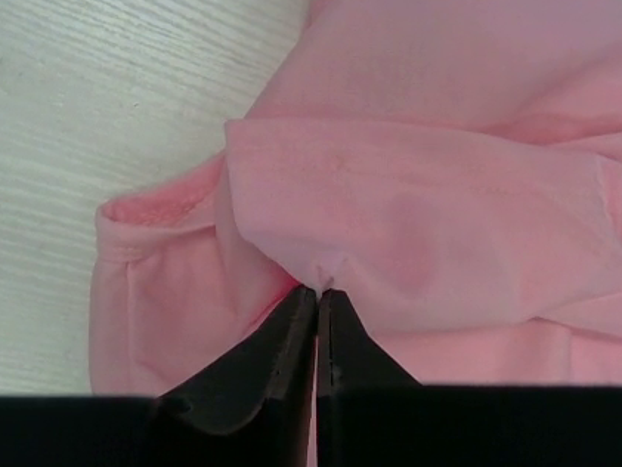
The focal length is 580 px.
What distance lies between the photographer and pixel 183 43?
204 millimetres

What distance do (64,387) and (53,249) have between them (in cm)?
4.9

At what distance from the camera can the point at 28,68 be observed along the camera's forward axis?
0.635ft

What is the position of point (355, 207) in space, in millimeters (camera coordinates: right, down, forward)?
(15, -9, 193)

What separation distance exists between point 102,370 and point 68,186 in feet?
0.210

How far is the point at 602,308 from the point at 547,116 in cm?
8.0

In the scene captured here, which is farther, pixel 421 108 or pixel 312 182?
pixel 421 108

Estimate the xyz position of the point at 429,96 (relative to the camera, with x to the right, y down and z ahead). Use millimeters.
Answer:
(44, -51, 213)

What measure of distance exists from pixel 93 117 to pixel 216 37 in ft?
0.166

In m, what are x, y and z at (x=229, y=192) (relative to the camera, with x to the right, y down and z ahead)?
(-0.026, -0.013, 0.191)

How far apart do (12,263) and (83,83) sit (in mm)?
65

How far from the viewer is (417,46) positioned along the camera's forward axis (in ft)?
0.684

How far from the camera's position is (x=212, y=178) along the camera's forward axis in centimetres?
20.5

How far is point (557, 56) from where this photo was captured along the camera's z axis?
215mm

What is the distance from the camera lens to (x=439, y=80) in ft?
0.695

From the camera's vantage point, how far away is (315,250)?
187mm

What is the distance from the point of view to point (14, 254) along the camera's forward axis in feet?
0.647

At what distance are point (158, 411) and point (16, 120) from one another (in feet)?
0.617

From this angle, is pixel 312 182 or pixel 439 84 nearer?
pixel 312 182

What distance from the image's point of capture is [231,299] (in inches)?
8.21
